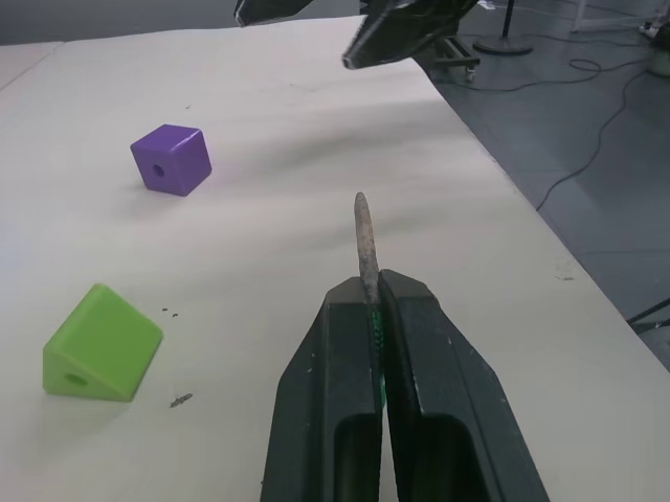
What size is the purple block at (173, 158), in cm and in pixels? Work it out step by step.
Real size ≈ 4.1 cm
Opposite edges: (160, 127), (188, 194)
Apparent size = √((188 - 160)² + (194 - 127)²) = 73 px
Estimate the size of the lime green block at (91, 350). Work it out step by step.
Real size ≈ 3.2 cm
Opposite edges: (61, 326), (137, 387)
Apparent size = √((137 - 61)² + (387 - 326)²) = 97 px
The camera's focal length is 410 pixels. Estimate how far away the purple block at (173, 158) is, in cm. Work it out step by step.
Distance = focal length × real size / apparent size = 410 × 4.1 / 73 = 23.0 cm
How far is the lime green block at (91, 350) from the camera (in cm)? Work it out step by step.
Distance = focal length × real size / apparent size = 410 × 3.2 / 97 = 13.5 cm
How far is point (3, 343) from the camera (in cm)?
16.1
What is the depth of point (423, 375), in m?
0.064
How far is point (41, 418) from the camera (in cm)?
13.6
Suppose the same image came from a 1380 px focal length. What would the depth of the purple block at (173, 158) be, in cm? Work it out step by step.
Distance = focal length × real size / apparent size = 1380 × 4.1 / 73 = 77.5 cm
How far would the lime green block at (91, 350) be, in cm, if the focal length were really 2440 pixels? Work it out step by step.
Distance = focal length × real size / apparent size = 2440 × 3.2 / 97 = 80.5 cm
